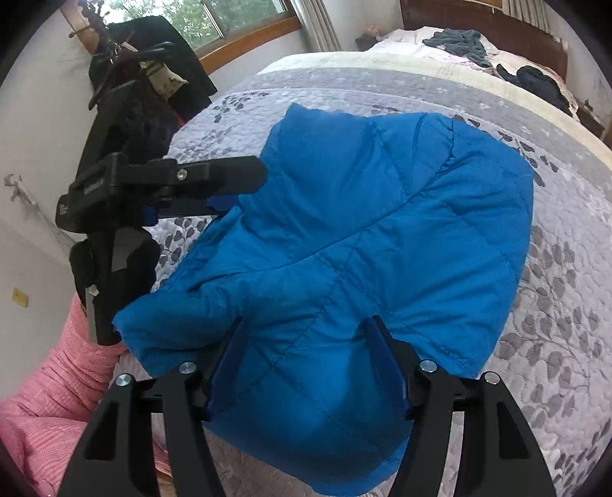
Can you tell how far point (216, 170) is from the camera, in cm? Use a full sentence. The distance from the camera to point (216, 170) is 9.6 centimetres.
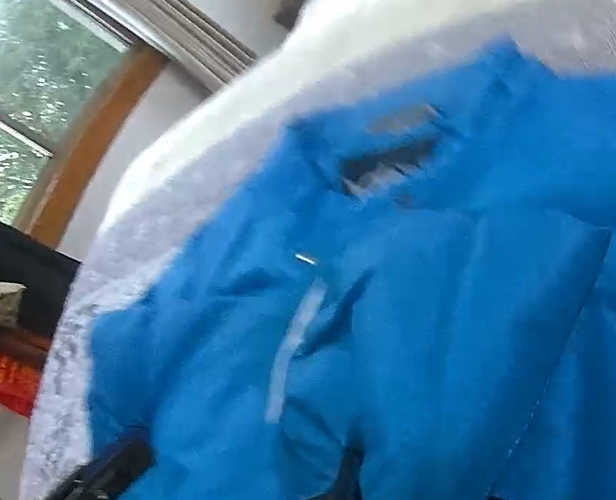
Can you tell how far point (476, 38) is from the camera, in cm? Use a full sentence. The distance from the camera to point (476, 38) is 28.0 centimetres.
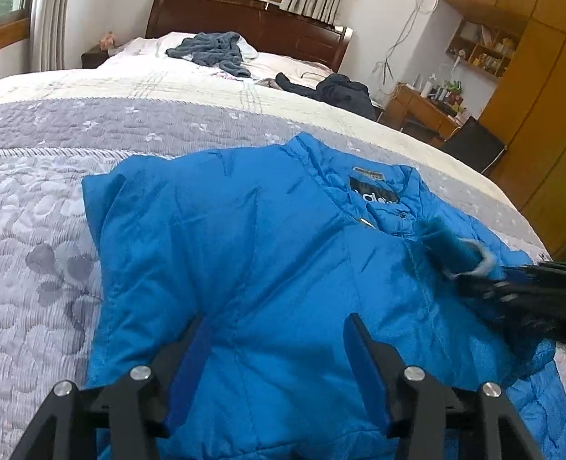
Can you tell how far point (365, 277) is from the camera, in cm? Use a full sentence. The distance from the camera to point (365, 277) is 15.8 centimetres.
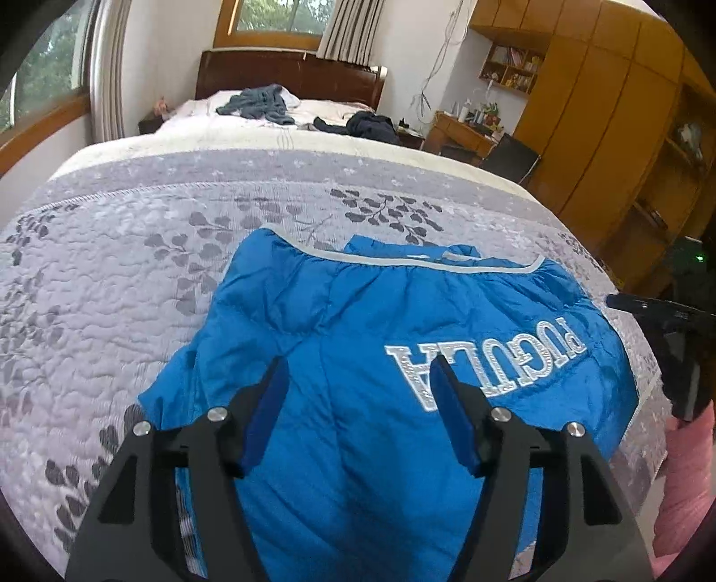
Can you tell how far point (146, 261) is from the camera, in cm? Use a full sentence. The distance from the camera to point (146, 261) is 21.9 centimetres.
